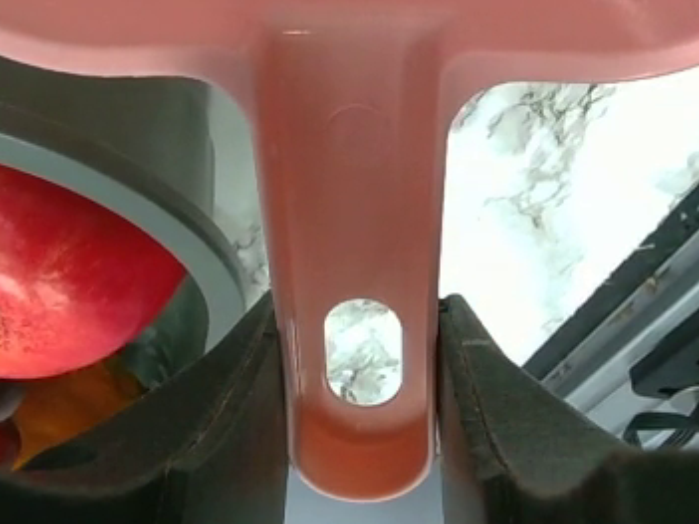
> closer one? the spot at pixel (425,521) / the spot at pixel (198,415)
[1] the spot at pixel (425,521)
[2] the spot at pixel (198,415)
[2]
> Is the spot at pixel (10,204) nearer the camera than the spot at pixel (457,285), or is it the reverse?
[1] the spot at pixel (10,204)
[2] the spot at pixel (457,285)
[1]
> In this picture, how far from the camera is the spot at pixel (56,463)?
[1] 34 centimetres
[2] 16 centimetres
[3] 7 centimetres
[3]
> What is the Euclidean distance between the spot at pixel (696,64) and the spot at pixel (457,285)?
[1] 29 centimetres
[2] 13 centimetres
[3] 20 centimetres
[3]
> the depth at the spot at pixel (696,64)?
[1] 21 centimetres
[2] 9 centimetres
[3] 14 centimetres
[2]
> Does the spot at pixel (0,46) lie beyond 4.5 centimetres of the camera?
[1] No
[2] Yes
[2]
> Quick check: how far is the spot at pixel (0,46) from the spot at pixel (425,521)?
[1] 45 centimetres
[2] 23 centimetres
[1]
